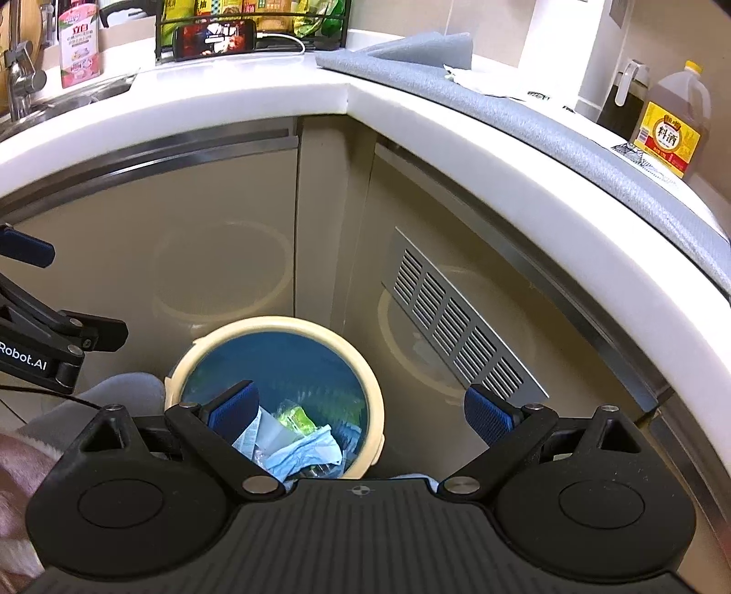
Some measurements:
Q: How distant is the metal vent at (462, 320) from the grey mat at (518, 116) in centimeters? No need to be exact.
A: 20
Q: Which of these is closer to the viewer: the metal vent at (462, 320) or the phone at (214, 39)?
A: metal vent
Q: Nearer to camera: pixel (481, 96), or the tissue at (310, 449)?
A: pixel (481, 96)
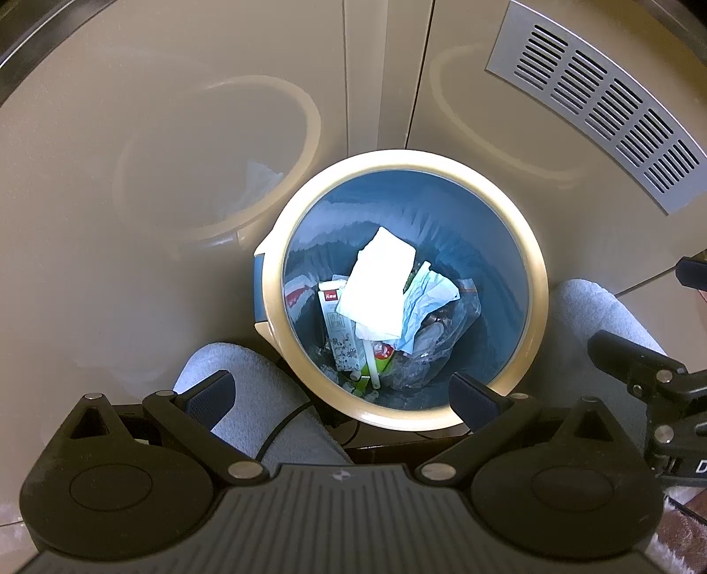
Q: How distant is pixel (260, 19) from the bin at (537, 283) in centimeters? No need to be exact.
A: 34
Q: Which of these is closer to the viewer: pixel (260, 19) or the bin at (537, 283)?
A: pixel (260, 19)
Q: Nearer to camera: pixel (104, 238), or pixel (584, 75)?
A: pixel (104, 238)
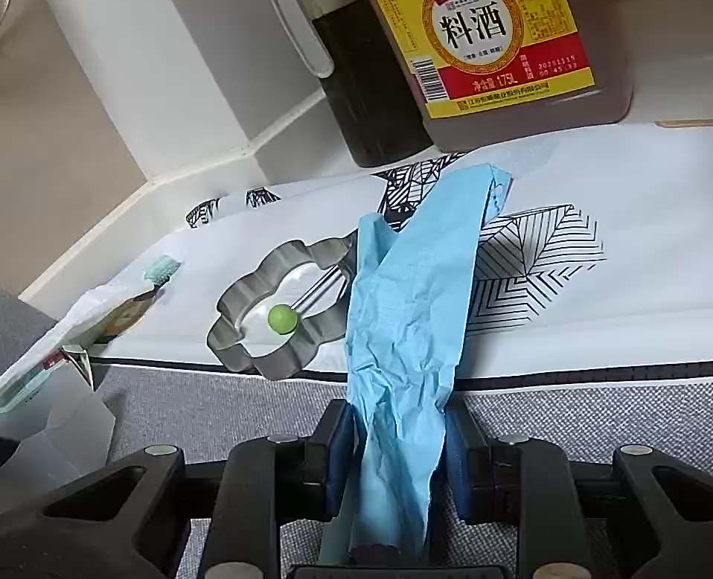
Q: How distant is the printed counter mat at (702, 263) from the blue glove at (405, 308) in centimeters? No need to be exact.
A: 10
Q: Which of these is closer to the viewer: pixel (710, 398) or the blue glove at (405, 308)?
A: pixel (710, 398)
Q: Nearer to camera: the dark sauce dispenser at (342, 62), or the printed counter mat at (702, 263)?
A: printed counter mat
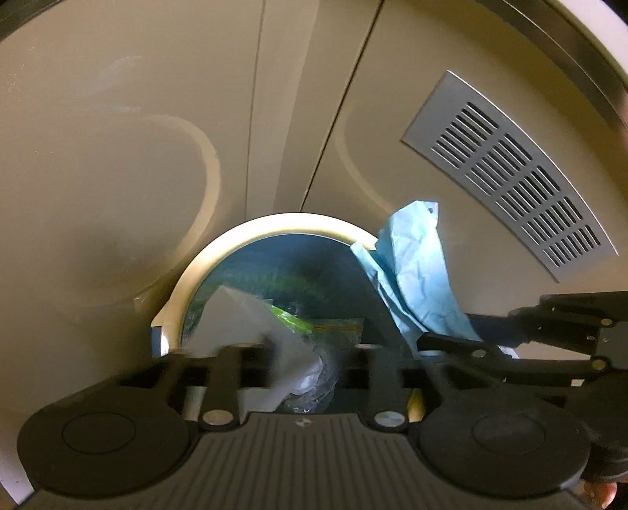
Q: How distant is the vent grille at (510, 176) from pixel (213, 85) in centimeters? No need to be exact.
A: 23
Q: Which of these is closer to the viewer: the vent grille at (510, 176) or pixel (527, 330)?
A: pixel (527, 330)
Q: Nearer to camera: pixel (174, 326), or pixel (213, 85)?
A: pixel (213, 85)
